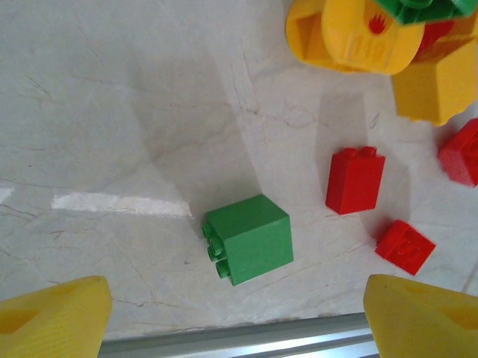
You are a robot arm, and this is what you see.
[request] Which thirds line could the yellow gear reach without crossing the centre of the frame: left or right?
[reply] Right.
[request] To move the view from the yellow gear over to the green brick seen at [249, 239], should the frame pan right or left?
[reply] Left.
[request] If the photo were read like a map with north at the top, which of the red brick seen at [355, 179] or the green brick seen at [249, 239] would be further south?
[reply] The green brick.
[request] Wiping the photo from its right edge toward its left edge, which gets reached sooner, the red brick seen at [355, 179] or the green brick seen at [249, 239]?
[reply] The red brick.
